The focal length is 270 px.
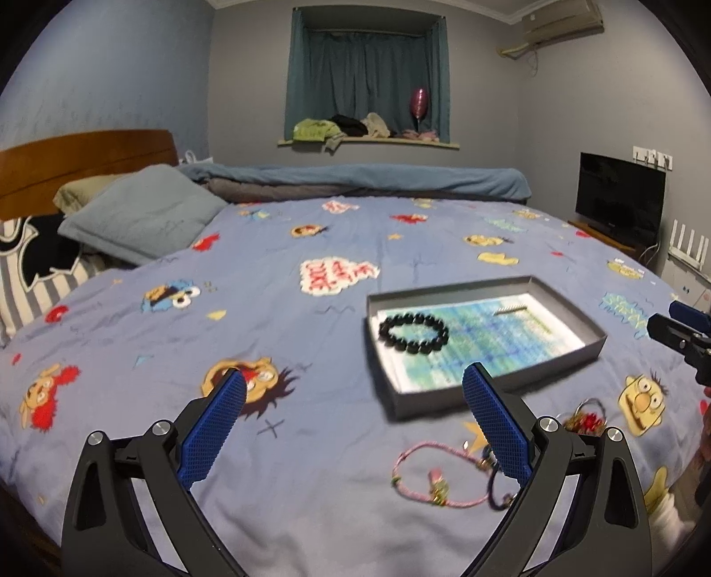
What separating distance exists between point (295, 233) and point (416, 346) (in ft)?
1.78

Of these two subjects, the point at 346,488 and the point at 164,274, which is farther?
the point at 164,274

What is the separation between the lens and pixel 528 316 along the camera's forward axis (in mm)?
353

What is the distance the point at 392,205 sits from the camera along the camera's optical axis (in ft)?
3.45

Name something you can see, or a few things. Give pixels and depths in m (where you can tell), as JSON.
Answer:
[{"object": "thin gold bar", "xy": [510, 309], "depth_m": 0.371}, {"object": "shallow grey box", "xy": [557, 363], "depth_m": 0.229}, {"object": "television", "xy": [620, 195]}, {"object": "pink cord bracelet", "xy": [437, 477]}, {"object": "black bead bracelet", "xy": [415, 333]}]

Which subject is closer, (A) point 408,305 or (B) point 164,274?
(A) point 408,305

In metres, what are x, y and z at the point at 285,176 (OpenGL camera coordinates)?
(-0.322, 0.541, -1.162)

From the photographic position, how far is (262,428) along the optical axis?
21.2 centimetres

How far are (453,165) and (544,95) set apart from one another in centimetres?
117.1

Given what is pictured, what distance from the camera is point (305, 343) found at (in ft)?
1.09

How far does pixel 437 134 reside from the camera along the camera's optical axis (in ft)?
7.16

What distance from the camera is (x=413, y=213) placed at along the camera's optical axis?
0.94 meters

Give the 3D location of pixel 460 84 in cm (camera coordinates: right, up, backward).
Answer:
(95.8, 190.7, -182.1)

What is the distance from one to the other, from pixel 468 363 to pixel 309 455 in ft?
0.65

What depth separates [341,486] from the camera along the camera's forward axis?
0.563 feet

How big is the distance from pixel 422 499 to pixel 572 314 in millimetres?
328

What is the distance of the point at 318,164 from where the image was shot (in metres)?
2.17

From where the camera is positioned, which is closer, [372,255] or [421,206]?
[372,255]
